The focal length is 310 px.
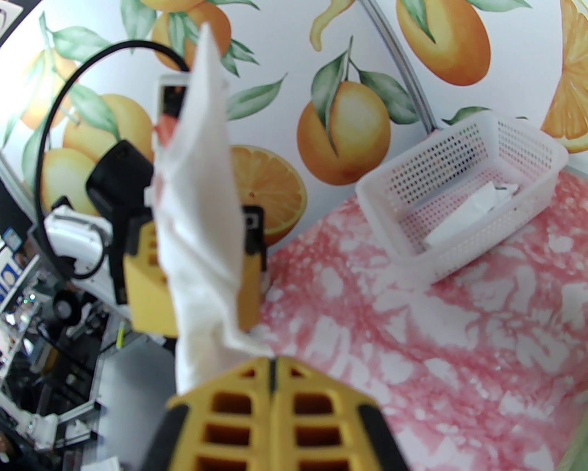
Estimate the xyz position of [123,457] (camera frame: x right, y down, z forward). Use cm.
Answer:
(-34.0, 52.3, 44.2)

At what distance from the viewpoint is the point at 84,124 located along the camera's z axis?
1.917 ft

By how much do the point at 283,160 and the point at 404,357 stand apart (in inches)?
21.14

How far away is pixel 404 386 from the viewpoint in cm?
32.5

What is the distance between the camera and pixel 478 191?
0.448 m

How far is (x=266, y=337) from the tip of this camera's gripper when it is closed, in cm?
48.7

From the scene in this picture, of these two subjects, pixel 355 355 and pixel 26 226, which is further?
pixel 26 226

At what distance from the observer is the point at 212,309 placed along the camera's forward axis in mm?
93

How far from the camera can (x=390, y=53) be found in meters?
0.693

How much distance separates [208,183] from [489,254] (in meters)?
0.468

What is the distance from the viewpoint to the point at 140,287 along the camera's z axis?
0.110 meters

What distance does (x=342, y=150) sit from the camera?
0.774 m

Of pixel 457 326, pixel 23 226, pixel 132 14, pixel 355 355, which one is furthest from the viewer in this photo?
pixel 23 226

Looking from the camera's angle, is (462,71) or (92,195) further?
(462,71)

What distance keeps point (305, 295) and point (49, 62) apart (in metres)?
0.808

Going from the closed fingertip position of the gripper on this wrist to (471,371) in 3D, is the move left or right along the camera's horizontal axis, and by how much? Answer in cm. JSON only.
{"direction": "right", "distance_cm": 23.7}

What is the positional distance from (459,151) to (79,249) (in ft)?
2.191

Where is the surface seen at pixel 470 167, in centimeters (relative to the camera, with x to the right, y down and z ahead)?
(39.4, -11.1, 52.0)

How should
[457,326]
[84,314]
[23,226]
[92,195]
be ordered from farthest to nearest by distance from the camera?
[84,314], [23,226], [457,326], [92,195]

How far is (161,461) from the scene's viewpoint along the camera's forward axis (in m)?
0.039

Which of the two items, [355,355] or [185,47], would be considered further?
[185,47]

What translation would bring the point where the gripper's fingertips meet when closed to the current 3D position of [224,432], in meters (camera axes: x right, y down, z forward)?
(-0.014, 0.000, -0.032)

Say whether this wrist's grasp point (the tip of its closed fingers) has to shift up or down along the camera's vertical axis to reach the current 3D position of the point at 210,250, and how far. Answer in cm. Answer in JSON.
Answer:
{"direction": "up", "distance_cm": 4.1}

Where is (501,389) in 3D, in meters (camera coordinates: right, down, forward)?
(0.262, 0.195, 0.231)

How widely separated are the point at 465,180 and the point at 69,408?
3.808 meters

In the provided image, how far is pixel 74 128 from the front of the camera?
0.580m
